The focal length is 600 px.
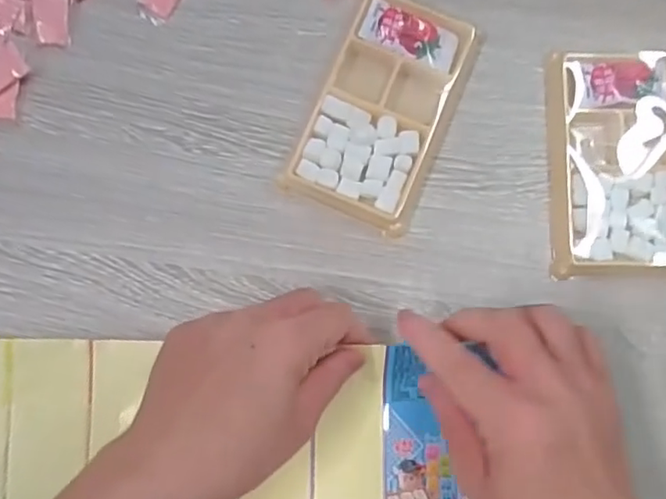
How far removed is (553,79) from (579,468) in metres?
0.226

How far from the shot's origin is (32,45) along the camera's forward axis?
1.209 ft

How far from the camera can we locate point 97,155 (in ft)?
1.186

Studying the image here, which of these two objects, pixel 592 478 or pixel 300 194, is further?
pixel 300 194

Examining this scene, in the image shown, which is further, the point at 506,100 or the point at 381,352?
the point at 506,100

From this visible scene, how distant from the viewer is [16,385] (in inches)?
12.83

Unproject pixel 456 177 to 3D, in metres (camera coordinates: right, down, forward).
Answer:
(0.074, -0.043, 0.358)

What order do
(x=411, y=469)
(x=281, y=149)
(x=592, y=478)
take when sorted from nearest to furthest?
(x=592, y=478) → (x=411, y=469) → (x=281, y=149)

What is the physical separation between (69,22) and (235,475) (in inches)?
11.10

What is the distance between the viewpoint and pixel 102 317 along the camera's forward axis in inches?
13.71

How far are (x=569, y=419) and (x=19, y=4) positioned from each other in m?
0.379

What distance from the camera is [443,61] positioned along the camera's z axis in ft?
1.177

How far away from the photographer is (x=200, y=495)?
25.6 centimetres

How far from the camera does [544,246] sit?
0.348 meters

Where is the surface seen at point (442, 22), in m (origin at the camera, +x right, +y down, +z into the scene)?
(0.066, -0.137, 0.361)

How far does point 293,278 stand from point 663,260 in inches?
8.35

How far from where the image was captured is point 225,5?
37.6 centimetres

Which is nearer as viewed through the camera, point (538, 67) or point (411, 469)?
point (411, 469)

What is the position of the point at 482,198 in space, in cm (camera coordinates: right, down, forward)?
(8.9, -3.0, 35.6)

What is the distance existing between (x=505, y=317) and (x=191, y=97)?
0.223 m

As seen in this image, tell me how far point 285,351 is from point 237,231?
0.101m

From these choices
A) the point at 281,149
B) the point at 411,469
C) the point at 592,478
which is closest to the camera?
the point at 592,478

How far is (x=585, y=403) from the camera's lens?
0.267 metres
